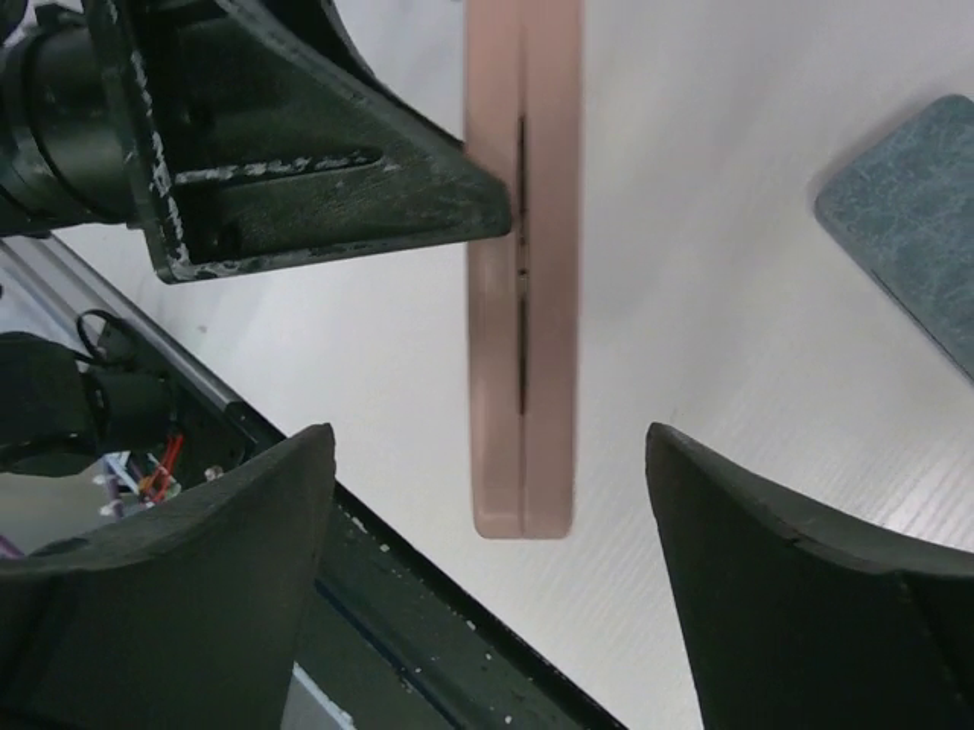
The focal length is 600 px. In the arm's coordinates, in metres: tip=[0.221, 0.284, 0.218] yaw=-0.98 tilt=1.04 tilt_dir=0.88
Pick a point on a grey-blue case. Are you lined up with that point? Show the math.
Grey-blue case: at (898, 209)
Where the gripper would land, going straight down: (522, 434)
Gap right in the image: about 0.115 m
Gap up in the image: about 0.092 m
Image right, in the arm's axes = (cos(yaw), sin(yaw)) = (cos(-0.98), sin(-0.98)) = (0.557, -0.830)
Image up, in the arm's axes = (-sin(yaw), cos(yaw)) = (0.830, 0.557)
Move = gap right * image right + gap up * image up = 0.115 * (0.557, -0.830) + 0.092 * (0.830, 0.557) = (0.140, -0.044) m
Goal = tip + move = (0.221, 0.284) + (0.140, -0.044) = (0.361, 0.240) m
Length of the move = sqrt(0.140^2 + (-0.044)^2) = 0.147 m
Lined up (within 0.02 m)? 0.147 >= 0.02, so no
